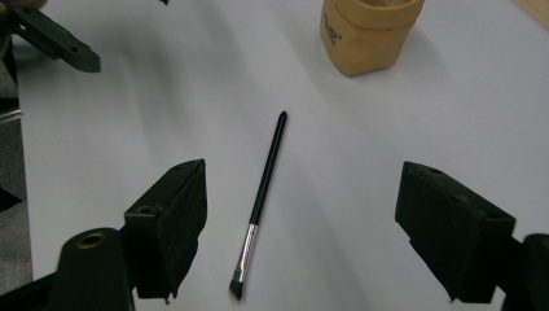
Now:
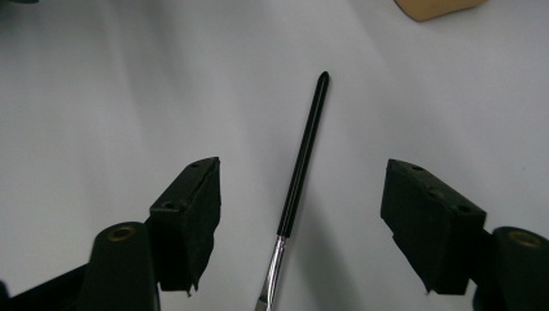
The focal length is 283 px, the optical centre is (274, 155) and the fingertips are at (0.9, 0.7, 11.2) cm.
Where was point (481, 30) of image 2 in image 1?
[392, 83]
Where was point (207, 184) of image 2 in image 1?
[190, 187]
